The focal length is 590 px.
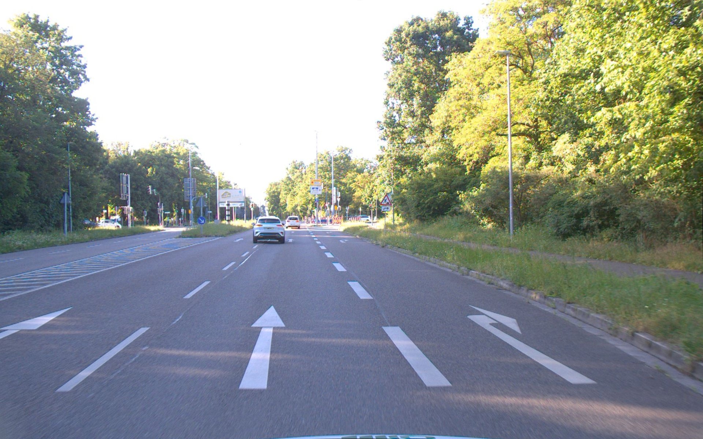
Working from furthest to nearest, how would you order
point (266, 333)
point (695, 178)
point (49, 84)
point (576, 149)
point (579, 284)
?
point (49, 84), point (576, 149), point (695, 178), point (579, 284), point (266, 333)

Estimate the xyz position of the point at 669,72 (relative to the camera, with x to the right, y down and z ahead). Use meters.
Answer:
(7.06, -3.08, 13.35)

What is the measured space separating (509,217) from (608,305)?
72.2 feet

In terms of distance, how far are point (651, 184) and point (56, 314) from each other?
1551cm

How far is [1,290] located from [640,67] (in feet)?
54.5

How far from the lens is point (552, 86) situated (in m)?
20.0

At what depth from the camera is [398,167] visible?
59.9 m

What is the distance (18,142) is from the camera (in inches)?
1784

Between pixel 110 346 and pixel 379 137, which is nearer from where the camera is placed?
pixel 110 346

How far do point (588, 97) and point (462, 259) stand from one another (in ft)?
21.2

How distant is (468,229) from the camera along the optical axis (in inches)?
1418

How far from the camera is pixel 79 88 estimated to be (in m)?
61.5

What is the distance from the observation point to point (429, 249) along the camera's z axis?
898 inches

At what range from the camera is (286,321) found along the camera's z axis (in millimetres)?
8852

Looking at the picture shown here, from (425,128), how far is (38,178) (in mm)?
36891

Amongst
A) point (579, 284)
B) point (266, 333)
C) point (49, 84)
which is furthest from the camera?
point (49, 84)

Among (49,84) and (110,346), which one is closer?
(110,346)

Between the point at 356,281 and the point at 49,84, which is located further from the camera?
the point at 49,84

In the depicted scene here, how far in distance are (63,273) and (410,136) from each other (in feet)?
153

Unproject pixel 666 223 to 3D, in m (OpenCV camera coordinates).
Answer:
(8.85, 0.20, 16.95)

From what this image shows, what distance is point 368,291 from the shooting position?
1246 centimetres

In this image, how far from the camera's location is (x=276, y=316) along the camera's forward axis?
30.2 ft

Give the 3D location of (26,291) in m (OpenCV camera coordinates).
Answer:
(-6.90, 1.51, 12.36)
